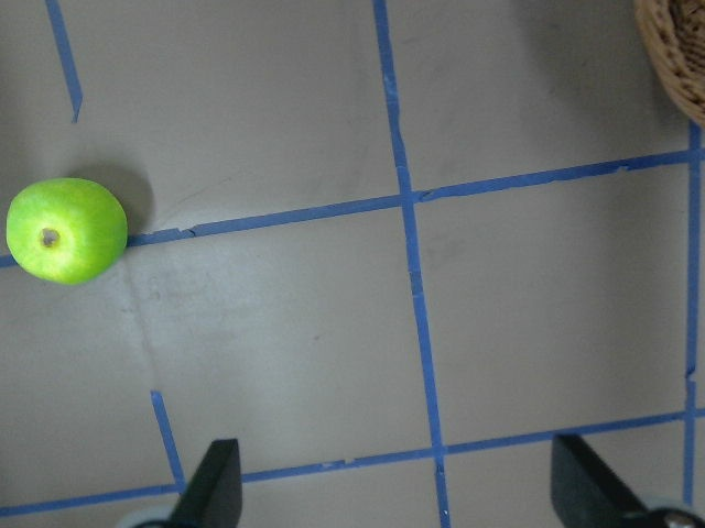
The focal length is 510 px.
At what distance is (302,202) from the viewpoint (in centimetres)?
41.8

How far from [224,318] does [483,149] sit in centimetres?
25.8

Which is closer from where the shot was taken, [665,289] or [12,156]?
[12,156]

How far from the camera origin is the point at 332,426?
47.2 centimetres

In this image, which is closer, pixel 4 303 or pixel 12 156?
pixel 12 156

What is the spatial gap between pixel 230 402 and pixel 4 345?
0.203m

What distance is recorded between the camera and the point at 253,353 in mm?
452

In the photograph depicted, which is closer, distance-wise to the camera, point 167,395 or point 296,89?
point 296,89

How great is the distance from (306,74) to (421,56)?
88 mm

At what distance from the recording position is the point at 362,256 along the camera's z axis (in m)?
0.431

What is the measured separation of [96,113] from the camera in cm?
39.9

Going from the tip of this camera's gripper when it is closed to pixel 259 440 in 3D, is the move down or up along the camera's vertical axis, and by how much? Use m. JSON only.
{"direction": "down", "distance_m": 0.106}

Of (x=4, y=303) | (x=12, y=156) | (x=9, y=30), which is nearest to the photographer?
(x=9, y=30)

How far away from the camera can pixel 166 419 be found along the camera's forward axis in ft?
1.533

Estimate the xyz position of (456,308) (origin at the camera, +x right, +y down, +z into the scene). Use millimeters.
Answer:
(88, 39, 444)

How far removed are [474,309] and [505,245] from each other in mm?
61

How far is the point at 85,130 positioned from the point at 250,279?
17.4 centimetres

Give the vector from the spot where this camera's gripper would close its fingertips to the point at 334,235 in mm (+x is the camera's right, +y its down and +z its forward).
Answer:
(-29, -81, 265)

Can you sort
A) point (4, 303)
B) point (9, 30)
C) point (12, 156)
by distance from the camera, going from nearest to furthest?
point (9, 30) < point (12, 156) < point (4, 303)

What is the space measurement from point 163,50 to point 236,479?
34.9 cm

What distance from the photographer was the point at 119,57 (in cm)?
38.8

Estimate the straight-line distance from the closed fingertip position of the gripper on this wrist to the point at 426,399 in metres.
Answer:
0.318

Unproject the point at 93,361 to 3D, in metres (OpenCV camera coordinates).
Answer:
(-0.231, 0.086, 0.452)

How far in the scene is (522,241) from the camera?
0.429 m

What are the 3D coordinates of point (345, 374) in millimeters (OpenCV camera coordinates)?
(-9, 99, 459)

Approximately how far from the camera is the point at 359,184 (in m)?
0.415

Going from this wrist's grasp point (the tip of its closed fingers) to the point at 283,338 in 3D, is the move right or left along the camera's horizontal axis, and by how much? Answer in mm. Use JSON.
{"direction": "left", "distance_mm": 74}
